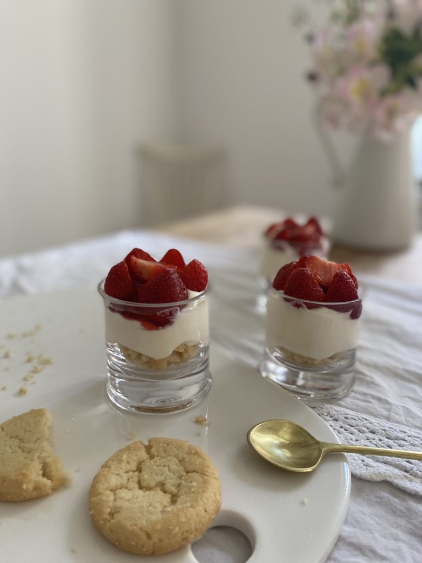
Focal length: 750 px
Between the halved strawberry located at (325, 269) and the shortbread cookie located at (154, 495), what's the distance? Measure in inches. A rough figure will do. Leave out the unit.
7

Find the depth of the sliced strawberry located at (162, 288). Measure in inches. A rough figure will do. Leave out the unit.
18

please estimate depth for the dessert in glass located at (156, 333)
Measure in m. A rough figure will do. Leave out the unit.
0.45

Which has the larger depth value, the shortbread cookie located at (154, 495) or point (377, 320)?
point (377, 320)

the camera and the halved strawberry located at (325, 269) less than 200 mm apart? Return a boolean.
False

